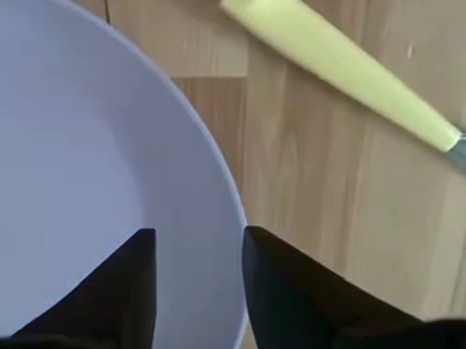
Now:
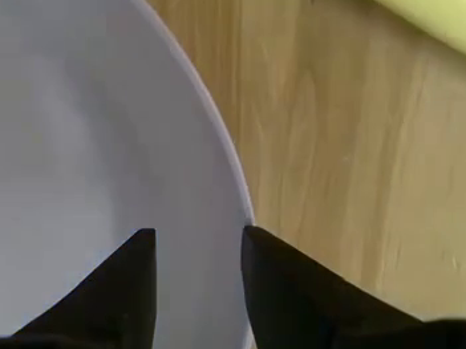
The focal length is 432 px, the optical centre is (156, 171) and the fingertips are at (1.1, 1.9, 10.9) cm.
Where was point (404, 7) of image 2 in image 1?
[354, 94]
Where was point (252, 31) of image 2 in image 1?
[253, 104]
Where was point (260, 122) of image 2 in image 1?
[258, 167]
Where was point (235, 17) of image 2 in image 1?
[242, 94]
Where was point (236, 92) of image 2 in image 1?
[241, 145]
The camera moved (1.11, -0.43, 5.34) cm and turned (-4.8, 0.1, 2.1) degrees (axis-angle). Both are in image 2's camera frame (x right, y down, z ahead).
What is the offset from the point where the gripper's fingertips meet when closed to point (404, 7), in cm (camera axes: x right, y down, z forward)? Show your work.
In image 1: (354, 94)
Lens distortion: small
With the camera's turn undone = (354, 94) rotated by (4.8, -0.1, -2.1) degrees = (353, 49)
Parallax in x = 353 − 404 = -51 px
Pixels from centre = 353 − 156 = 197 px
Depth = (focal length × move right − pixels from centre × move ahead) ÷ parallax = (432 × 1.11 − 197 × 5.34) ÷ (-51) = (479.52 − 1051.98) ÷ (-51) = -572.46 ÷ (-51) = 11.2 cm
Right of the camera = (x − centre x) × depth ÷ focal length = (404 − 156) × 11.2 ÷ 432 = 6.4 cm
Down from the camera = (y − centre y) × depth ÷ focal length = (7 − 171) × 11.2 ÷ 432 = -4.3 cm
Offset = (right, down, depth) − fingertips = (6.4, -4.3, 11.2) − (1.1, 1.9, 10.9) = (5.3, -6.2, 0.3) cm
Between the fingers? no
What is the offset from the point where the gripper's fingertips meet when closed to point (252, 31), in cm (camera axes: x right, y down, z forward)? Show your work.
In image 1: (253, 104)
Lens distortion: small
With the camera's turn undone = (253, 104) rotated by (4.8, -0.1, -2.1) degrees = (251, 63)
Parallax in y = 63 − 31 = 32 px
Pixels from centre = 63 − 171 = -108 px
Depth = (focal length × move down − pixels from centre × move ahead) ÷ parallax = (432 × (-0.43) − (-108) × 5.34) ÷ 32 = (-185.76 − (-576.72)) ÷ 32 = 390.96 ÷ 32 = 12.2 cm
Right of the camera = (x − centre x) × depth ÷ focal length = (252 − 156) × 12.2 ÷ 432 = 2.7 cm
Down from the camera = (y − centre y) × depth ÷ focal length = (31 − 171) × 12.2 ÷ 432 = -4.0 cm
Offset = (right, down, depth) − fingertips = (2.7, -4.0, 12.2) − (1.1, 1.9, 10.9) = (1.6, -5.9, 1.3) cm
Between the fingers? no
